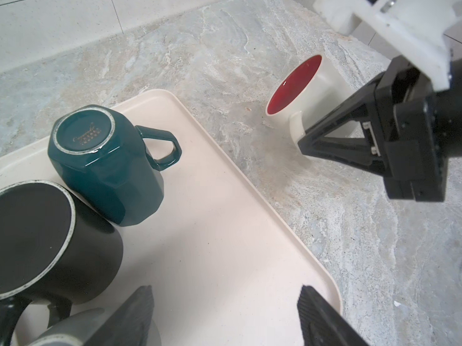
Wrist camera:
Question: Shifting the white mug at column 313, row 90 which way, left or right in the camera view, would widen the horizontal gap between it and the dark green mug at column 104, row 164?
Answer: right

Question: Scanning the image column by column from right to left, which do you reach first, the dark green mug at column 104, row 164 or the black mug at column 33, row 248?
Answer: the dark green mug

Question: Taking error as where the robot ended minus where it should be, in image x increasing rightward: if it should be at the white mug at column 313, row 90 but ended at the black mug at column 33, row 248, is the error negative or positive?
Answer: negative

